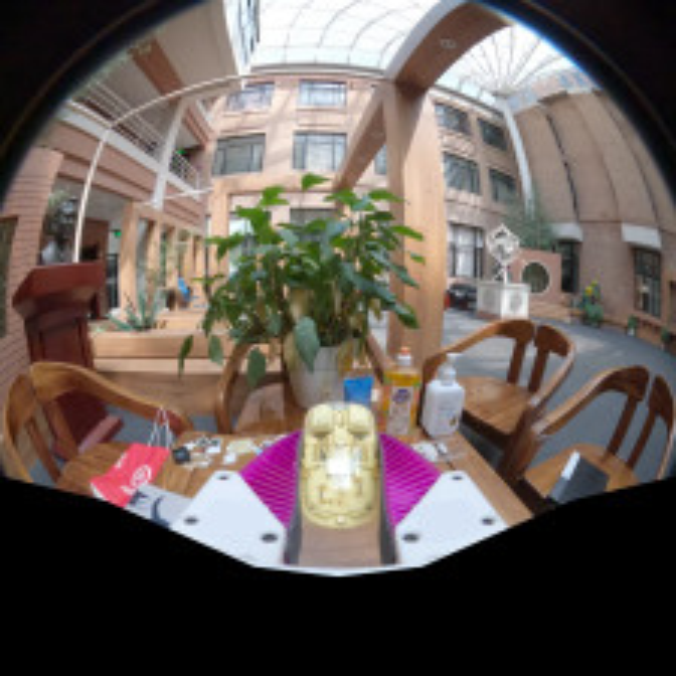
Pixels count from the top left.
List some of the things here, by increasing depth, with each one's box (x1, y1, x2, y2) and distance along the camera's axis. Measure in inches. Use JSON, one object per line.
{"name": "orange dish soap bottle", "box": [380, 347, 422, 444], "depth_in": 20.3}
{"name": "white pump bottle", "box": [422, 353, 465, 438], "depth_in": 21.3}
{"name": "wooden chair", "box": [422, 320, 576, 477], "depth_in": 37.0}
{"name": "wooden chair", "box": [214, 335, 395, 435], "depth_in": 40.2}
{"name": "white sculpture", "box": [486, 223, 522, 284], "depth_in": 195.4}
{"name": "green potted plant", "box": [504, 184, 558, 250], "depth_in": 241.4}

